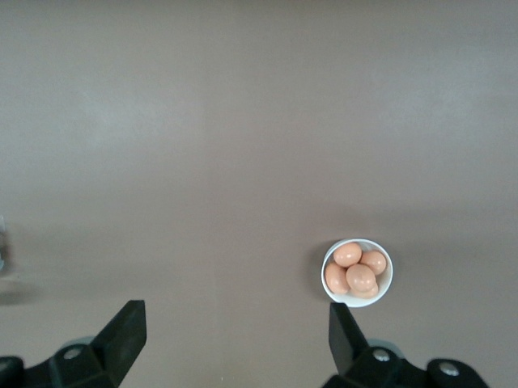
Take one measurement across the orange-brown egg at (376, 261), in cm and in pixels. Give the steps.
Actual size: about 4.0 cm
Edges: (364, 252), (384, 268)
Size in pixels = sqrt((384 - 364)^2 + (268 - 252)^2) = 26 px
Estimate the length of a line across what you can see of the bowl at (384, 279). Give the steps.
Actual size: about 11.3 cm
Edges: (357, 238), (357, 306)
Size in pixels = 306 - 238 = 68 px
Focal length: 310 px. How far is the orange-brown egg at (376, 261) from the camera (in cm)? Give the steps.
Distance from the camera = focal length * actual size / size in pixels = 310 * 4.0 / 26 = 47.7 cm
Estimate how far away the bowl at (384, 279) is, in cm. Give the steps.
Distance from the camera = focal length * actual size / size in pixels = 310 * 11.3 / 68 = 51.5 cm
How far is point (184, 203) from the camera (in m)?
0.545
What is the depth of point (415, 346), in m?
0.569
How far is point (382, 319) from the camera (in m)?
0.565
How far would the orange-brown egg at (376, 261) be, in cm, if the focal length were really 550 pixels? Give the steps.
Distance from the camera = focal length * actual size / size in pixels = 550 * 4.0 / 26 = 84.6 cm
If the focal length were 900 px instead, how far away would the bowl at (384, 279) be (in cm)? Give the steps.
Distance from the camera = focal length * actual size / size in pixels = 900 * 11.3 / 68 = 149.6 cm
